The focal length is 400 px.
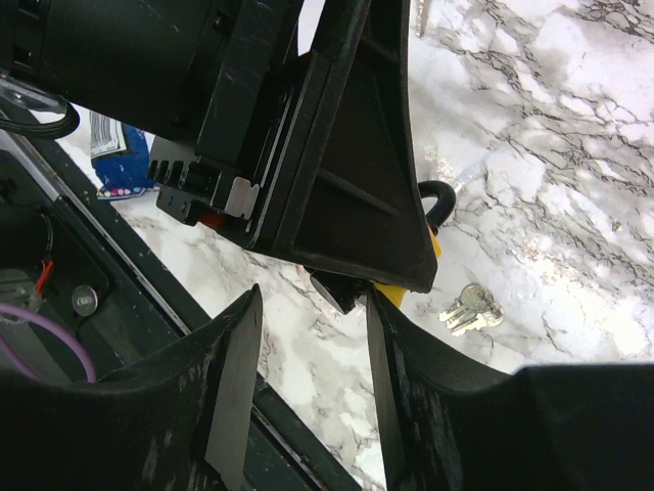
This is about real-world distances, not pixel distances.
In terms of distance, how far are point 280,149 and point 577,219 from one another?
0.258 metres

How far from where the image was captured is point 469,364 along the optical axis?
82mm

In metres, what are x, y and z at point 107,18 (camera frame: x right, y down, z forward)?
(-0.050, -0.051, 0.089)

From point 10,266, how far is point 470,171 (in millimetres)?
415

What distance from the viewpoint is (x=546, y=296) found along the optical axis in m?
0.283

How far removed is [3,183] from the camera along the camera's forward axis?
410 mm

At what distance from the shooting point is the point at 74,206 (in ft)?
1.304

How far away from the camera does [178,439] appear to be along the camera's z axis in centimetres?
6.8

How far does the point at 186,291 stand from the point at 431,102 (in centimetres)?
26.2

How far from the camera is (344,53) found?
9.7 cm

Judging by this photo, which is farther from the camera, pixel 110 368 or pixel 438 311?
pixel 110 368

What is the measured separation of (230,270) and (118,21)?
0.894 feet

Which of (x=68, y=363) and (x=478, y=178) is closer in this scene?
(x=478, y=178)

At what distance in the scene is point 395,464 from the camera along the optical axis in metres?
0.089

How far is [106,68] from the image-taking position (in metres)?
0.094

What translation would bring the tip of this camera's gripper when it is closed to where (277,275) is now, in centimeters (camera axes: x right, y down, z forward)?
(-3.8, 0.4, 18.9)

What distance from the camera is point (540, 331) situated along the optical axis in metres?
0.285

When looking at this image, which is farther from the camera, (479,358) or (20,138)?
(20,138)

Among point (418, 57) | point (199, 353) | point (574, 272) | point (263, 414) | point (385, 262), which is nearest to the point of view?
point (199, 353)

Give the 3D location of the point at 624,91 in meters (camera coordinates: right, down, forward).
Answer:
(0.198, -0.105, 0.267)

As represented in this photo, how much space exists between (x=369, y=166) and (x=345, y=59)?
35mm

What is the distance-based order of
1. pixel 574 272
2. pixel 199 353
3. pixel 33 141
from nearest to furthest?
pixel 199 353 < pixel 574 272 < pixel 33 141

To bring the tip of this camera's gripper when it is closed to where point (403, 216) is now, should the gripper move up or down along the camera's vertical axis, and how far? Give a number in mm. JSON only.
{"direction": "up", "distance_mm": 30}

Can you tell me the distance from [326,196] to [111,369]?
1.191 ft

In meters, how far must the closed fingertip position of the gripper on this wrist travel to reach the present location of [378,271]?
0.030

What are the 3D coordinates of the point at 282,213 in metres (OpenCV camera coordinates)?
(-0.011, -0.008, 0.097)

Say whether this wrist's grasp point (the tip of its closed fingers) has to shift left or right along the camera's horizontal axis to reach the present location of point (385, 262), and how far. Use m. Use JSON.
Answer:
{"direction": "right", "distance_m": 0.025}
